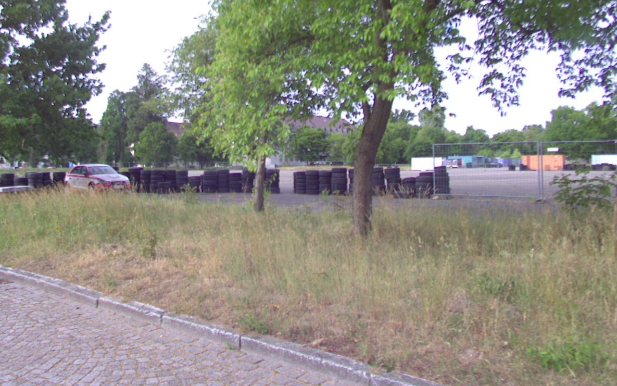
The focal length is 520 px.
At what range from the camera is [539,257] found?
6029 mm

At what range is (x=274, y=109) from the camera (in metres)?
5.78

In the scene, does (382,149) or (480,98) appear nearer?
(382,149)

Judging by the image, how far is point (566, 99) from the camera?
8.36 meters

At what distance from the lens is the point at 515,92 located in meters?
9.10

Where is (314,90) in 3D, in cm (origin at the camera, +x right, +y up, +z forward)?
(5, 104, 544)

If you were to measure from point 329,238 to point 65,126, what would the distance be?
12.6 metres

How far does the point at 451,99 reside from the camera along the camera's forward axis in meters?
9.71

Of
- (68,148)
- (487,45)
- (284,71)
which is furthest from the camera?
(68,148)

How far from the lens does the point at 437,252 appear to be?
7.26m

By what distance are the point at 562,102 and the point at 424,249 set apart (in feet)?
10.7

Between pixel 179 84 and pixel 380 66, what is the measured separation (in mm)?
6563

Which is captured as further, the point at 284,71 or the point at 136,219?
the point at 136,219

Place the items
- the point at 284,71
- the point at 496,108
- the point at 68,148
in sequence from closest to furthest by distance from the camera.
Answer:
the point at 284,71, the point at 496,108, the point at 68,148

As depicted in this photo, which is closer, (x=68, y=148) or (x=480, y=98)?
(x=480, y=98)

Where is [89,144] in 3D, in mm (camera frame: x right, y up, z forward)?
(-9188, 1959, 20773)

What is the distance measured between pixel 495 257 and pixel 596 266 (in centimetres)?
117

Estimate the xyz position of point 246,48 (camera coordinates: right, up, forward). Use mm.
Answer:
(-796, 1793, 6485)

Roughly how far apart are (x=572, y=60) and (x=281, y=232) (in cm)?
504

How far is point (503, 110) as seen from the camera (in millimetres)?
9197

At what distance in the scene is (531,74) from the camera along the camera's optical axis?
8990 millimetres

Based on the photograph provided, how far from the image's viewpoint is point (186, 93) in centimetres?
1145

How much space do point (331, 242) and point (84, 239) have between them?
4107 mm
